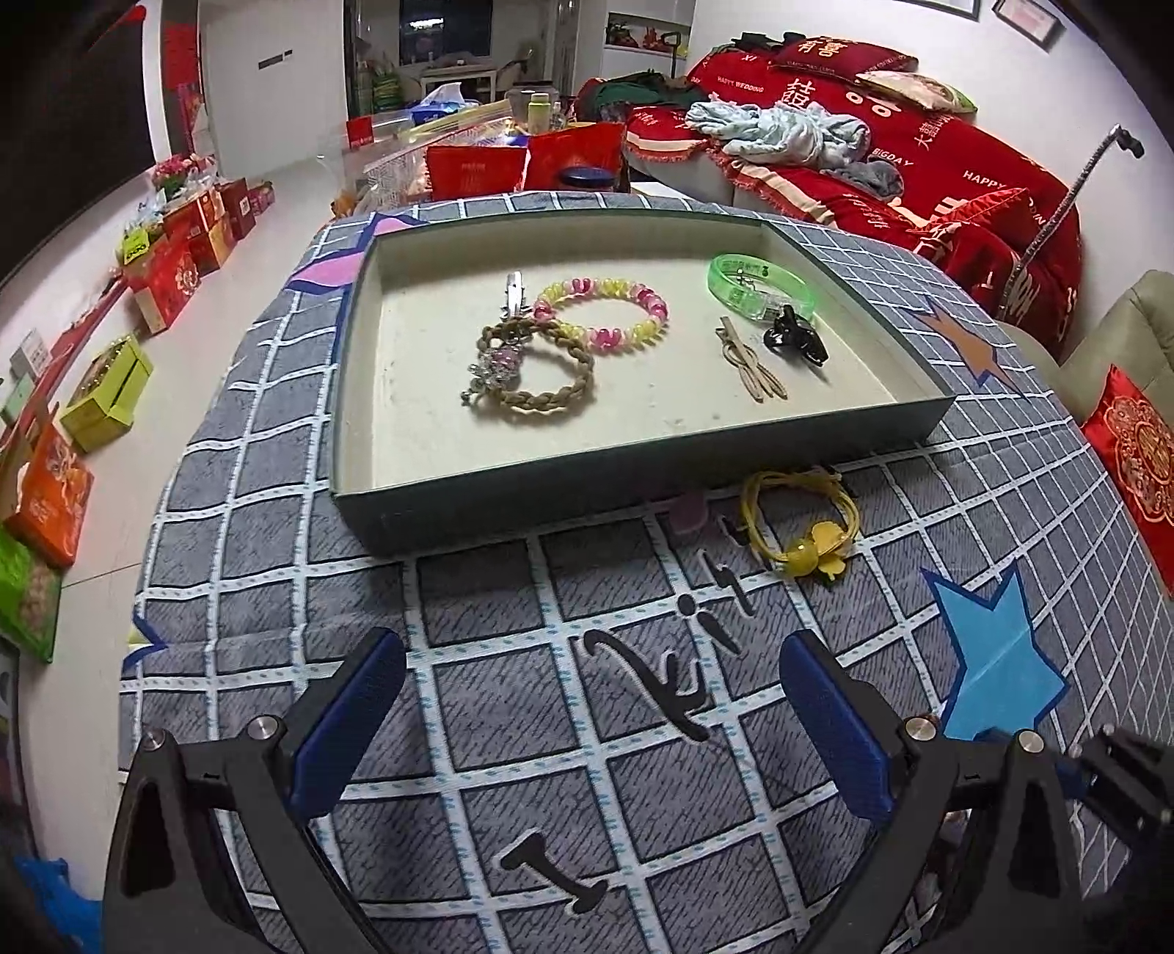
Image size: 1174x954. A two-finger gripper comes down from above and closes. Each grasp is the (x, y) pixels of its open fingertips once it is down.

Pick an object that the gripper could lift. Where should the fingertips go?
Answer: [[456, 370], [614, 367]]

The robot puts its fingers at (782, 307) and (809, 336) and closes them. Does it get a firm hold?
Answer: No

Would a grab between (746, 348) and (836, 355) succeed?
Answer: Yes

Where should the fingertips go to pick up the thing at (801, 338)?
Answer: [[734, 336], [838, 354]]

